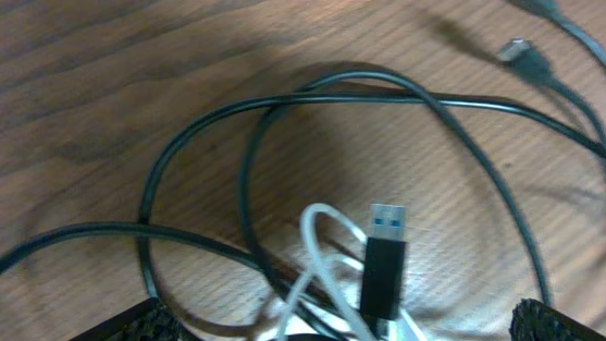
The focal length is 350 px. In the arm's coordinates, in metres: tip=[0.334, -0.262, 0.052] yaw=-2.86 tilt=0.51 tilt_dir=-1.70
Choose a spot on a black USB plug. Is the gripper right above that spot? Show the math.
Black USB plug: at (383, 266)
Going straight down, the gripper lands at: (315, 279)
Gap right in the picture ≈ 0.020 m
Gap up in the picture ≈ 0.010 m
Picture right, in the arm's axes = (cos(yaw), sin(yaw)) = (cos(-2.86), sin(-2.86)) = (-0.961, -0.278)
Picture up, in the arm's axes = (-sin(yaw), cos(yaw)) = (0.278, -0.961)
Move = gap right · picture right + gap up · picture up = 0.020 · (-0.961, -0.278) + 0.010 · (0.278, -0.961) = (-0.016, -0.015) m
Goal = tip + move = (0.334, -0.262) + (-0.016, -0.015) = (0.318, -0.277) m
Length of the move = √((-0.016)² + (-0.015)²) = 0.022 m
Lined up (within 0.02 m)? 0.022 ≥ 0.02, so no
